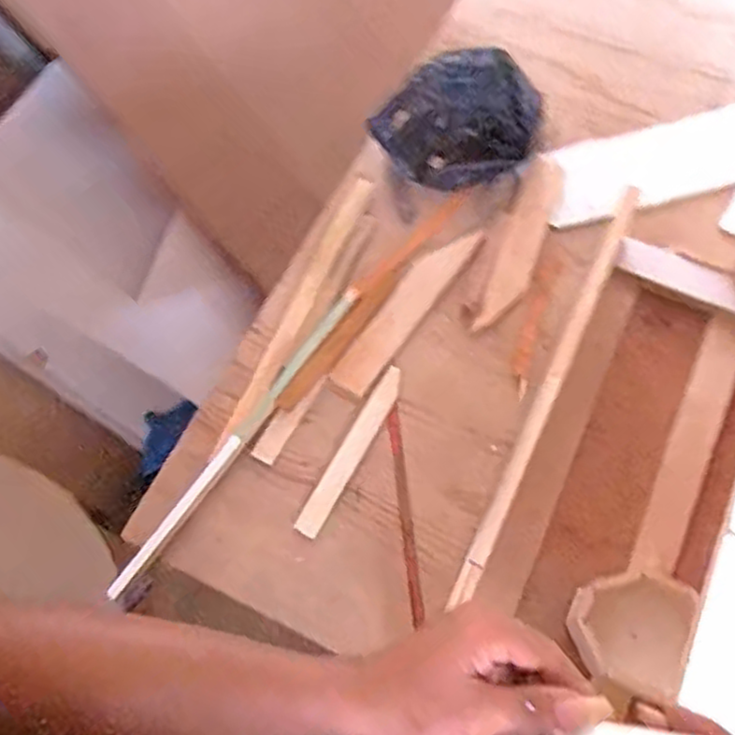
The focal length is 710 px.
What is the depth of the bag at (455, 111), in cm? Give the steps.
Edges: (396, 171), (525, 74)
True size ~ 21.7 cm
Size in the image = sqrt((525 - 396)**2 + (171 - 74)**2) = 161 px
Depth = focal length * true size / size in the image = 710 * 21.7 / 161 = 95.7 cm
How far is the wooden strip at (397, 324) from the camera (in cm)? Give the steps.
Edges: (469, 233), (345, 393)
True size ~ 25.5 cm
Size in the image = sqrt((469 - 345)**2 + (393 - 233)**2) = 202 px
Depth = focal length * true size / size in the image = 710 * 25.5 / 202 = 89.6 cm
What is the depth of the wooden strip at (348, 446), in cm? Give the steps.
Edges: (400, 370), (301, 535)
True size ~ 22.4 cm
Size in the image = sqrt((400 - 301)**2 + (535 - 370)**2) = 192 px
Depth = focal length * true size / size in the image = 710 * 22.4 / 192 = 82.8 cm
